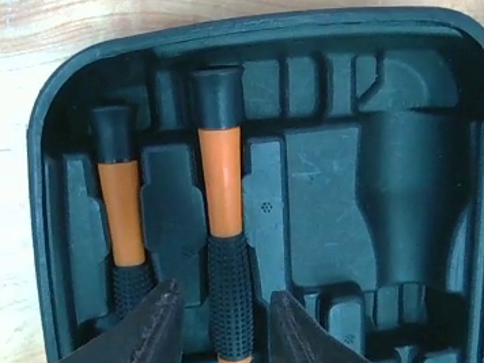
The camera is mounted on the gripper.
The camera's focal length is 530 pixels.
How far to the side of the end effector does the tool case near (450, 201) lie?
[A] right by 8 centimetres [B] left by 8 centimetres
[A] right by 8 centimetres

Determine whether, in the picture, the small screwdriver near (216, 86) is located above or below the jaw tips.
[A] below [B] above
[B] above

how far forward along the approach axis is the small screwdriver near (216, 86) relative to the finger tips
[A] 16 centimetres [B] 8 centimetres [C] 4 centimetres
[C] 4 centimetres

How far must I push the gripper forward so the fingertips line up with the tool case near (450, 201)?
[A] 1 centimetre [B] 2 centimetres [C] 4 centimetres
[C] 4 centimetres

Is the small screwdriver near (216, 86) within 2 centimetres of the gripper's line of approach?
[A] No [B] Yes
[A] No

